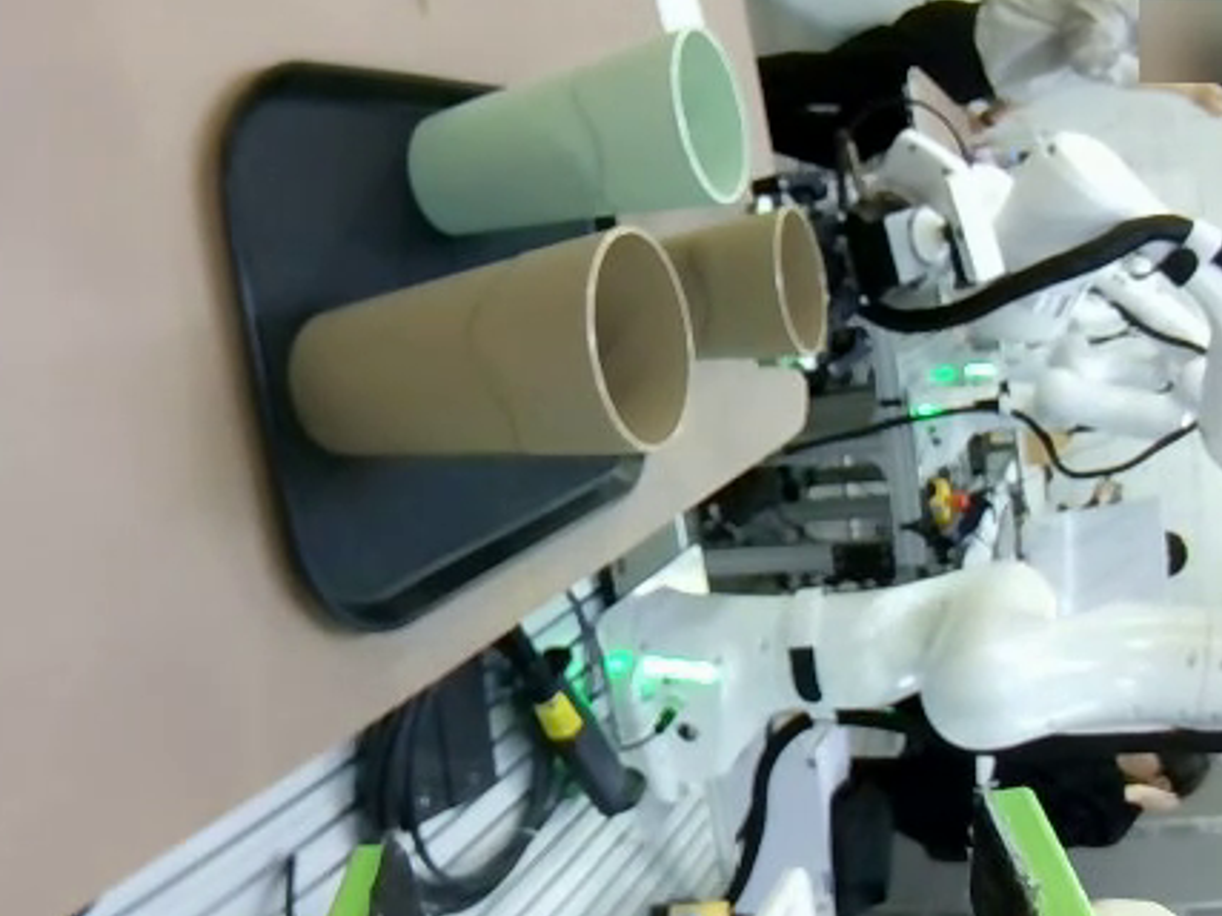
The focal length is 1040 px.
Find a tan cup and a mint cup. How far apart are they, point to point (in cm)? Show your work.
Tan cup: pixel (539, 353), depth ≈ 36.1 cm
Mint cup: pixel (639, 130), depth ≈ 44.4 cm
Gap in the image plane ≈ 11.2 cm
Depth gap = 44.4 - 36.1 = 8.3 cm
Straight-line distance = √(gap in the image plane² + depth gap²) = √(11.2² + 8.3²) = 13.9 cm
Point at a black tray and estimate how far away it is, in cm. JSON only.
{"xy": [387, 530], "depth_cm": 48.9}
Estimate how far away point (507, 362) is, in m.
0.370
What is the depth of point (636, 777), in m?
0.887
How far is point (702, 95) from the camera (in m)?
0.502
